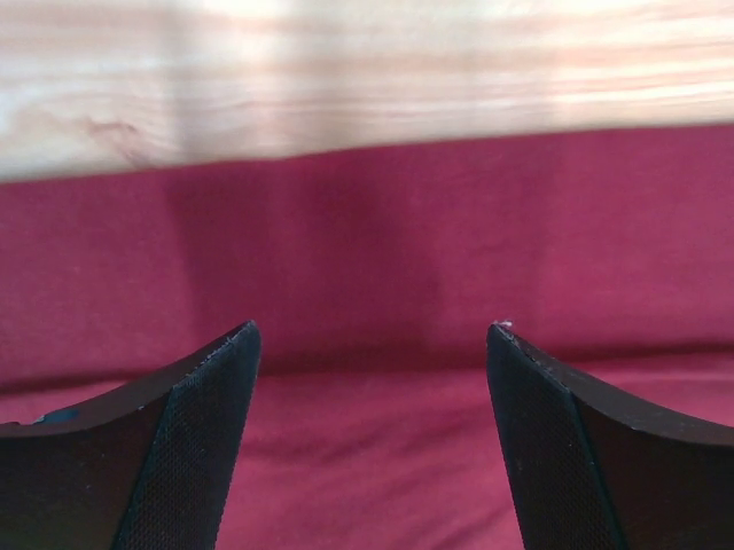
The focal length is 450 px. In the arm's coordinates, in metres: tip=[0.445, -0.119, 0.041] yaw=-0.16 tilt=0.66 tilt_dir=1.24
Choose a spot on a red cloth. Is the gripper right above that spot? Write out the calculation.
Red cloth: pixel (373, 262)
Going straight down, the gripper lands at: (362, 314)
Offset right in the image ~ 0.004 m
Offset up in the image ~ 0.021 m
Image right, in the arm's axes = (cos(yaw), sin(yaw)) = (cos(-0.16), sin(-0.16)) = (0.987, -0.159)
Image up, in the arm's axes = (-sin(yaw), cos(yaw)) = (0.159, 0.987)
Move = offset right * image right + offset up * image up = 0.004 * (0.987, -0.159) + 0.021 * (0.159, 0.987) = (0.007, 0.020) m
New position = tip + move = (0.445, -0.119) + (0.007, 0.020) = (0.452, -0.099) m
Length of the move = sqrt(0.007**2 + 0.020**2) = 0.021 m
Lined up (within 0.02 m)? 0.021 >= 0.02, so no
